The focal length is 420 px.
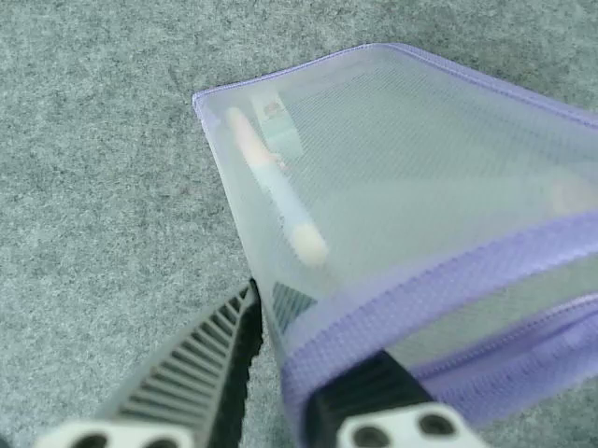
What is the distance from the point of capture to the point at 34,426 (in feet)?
0.843

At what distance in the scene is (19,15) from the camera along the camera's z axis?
0.256 m

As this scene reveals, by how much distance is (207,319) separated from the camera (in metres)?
0.110

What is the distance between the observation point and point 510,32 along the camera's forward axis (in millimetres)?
263

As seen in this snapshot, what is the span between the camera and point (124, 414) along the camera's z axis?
3.05 inches

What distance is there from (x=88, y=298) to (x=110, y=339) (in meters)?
0.028

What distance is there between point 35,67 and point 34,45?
1.4 centimetres

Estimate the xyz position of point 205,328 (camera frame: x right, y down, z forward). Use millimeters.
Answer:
(-23, 26, 107)

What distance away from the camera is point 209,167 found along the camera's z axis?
0.259 m

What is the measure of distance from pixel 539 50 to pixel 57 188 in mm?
309

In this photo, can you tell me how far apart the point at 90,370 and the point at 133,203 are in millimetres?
104

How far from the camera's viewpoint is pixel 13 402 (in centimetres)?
25.7

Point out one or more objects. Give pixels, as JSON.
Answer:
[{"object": "purple pouch", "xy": [402, 187]}]

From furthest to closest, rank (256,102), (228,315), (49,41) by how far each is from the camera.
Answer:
(49,41), (256,102), (228,315)

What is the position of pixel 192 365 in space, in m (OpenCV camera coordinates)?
(-0.023, 0.031, 0.093)

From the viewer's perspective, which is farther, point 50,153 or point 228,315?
point 50,153

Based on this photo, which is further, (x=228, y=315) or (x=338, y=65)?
(x=338, y=65)

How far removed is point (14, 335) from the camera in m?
0.256
